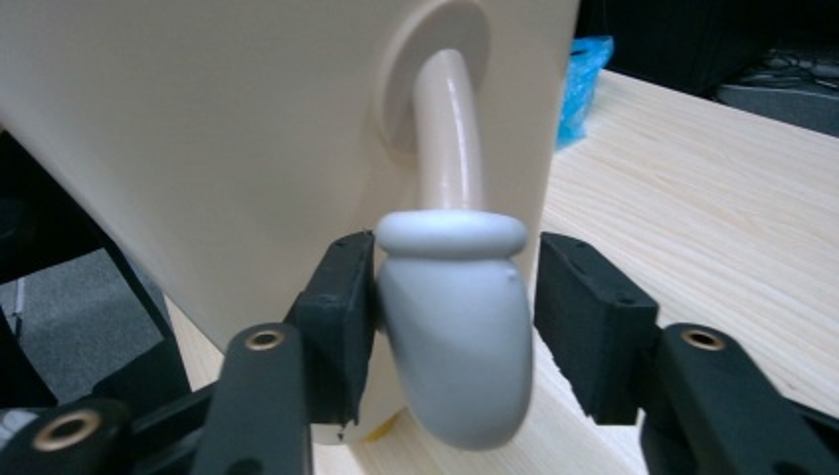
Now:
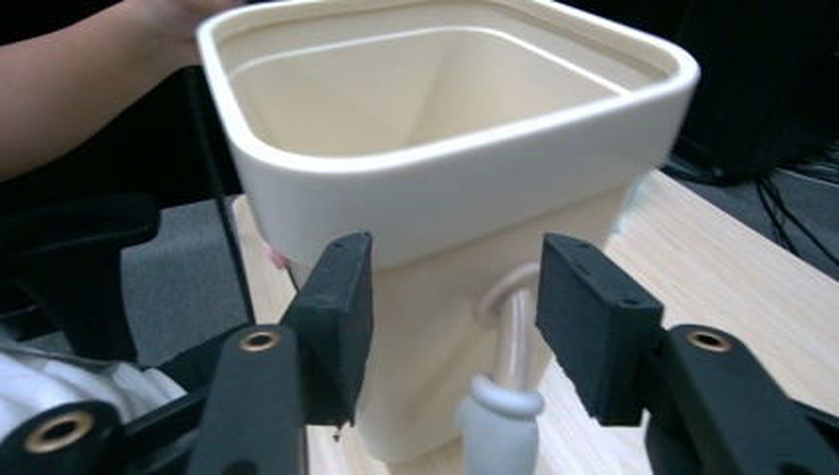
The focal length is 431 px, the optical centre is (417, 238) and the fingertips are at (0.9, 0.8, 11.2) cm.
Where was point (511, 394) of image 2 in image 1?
[462, 216]
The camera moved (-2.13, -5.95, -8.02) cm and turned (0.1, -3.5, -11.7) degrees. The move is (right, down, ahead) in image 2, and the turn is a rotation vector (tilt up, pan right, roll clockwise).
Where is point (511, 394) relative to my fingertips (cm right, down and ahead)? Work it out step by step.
In image 1: (462, 216)
Lens distortion: small
With the camera's turn undone = (462, 216) rotated by (-0.1, 3.5, 11.7) degrees = (492, 229)
Shift in y = 229 - 394 = -165 px
Pixels from centre = 229 - 238 = -9 px
Depth = (focal length * move down - pixels from centre * move ahead) / shift = (431 * (-5.95) - (-9) * (-8.02)) / (-165) = (-2564.45 - 72.18) / (-165) = -2636.63 / (-165) = 16.0 cm
Right of the camera = (x - centre x) * depth / focal length = (511 - 417) * 16.0 / 431 = 3.5 cm
Down from the camera = (y - centre y) * depth / focal length = (394 - 238) * 16.0 / 431 = 5.8 cm
From the fingertips = (right, down, depth) - fingertips = (3.5, 5.8, 16.0) - (0.9, 0.8, 11.2) = (2.6, 5.0, 4.8) cm
Is that point where the fingertips would close? no
